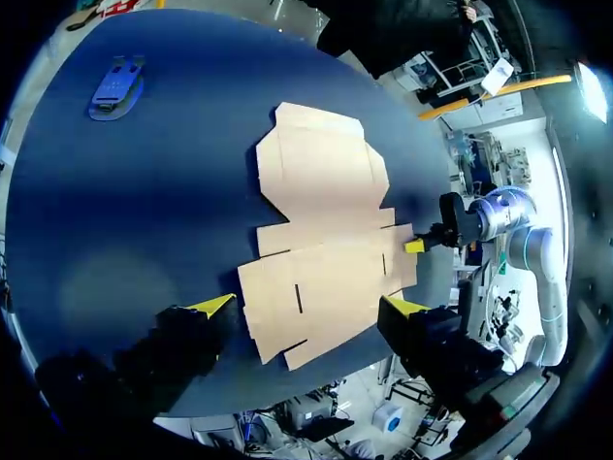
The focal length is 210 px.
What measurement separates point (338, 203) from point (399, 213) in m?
0.178

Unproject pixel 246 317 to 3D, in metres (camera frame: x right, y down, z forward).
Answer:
(-0.074, 0.109, 0.231)

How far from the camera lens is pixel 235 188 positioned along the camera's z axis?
0.233 m

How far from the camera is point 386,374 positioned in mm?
1592

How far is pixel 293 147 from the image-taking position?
0.277 m

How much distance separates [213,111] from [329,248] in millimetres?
255

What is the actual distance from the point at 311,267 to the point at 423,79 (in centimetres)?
340.1

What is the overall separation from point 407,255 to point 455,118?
4160mm

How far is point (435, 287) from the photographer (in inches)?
20.54

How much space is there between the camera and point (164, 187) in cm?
18.6

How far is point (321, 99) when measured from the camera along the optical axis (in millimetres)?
312

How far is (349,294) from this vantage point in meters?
0.322

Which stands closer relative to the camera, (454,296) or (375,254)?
(375,254)

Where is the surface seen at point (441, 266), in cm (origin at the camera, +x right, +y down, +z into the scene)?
(43.8, 12.1, 55.3)

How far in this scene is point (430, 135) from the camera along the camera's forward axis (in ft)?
1.894

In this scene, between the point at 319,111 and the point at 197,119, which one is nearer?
the point at 197,119

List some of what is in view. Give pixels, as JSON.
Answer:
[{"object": "blue phone stand", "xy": [118, 84]}]

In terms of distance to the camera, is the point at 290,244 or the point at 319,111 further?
the point at 319,111
